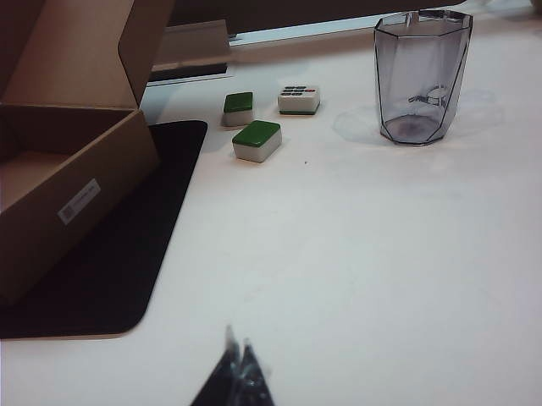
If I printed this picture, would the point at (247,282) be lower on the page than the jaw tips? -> No.
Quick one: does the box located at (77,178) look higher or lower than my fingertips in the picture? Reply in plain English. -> In the picture, the box located at (77,178) appears higher than the fingertips.
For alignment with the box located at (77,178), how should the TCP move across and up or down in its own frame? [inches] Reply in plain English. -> The gripper should go 5.7 in left and 2.2 in down.
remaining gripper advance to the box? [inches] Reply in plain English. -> About 7.7 in, forward only.
